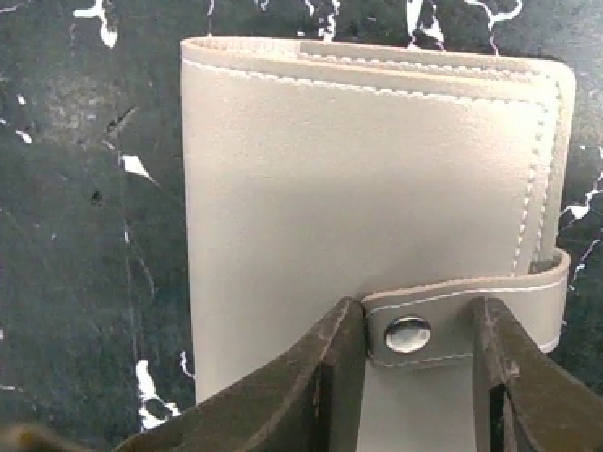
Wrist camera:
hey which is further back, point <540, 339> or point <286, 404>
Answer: point <540, 339>
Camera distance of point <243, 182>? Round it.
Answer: 6 in
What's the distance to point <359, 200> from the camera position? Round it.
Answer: 6 in
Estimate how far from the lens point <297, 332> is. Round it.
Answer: 6 in
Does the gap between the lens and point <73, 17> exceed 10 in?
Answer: no
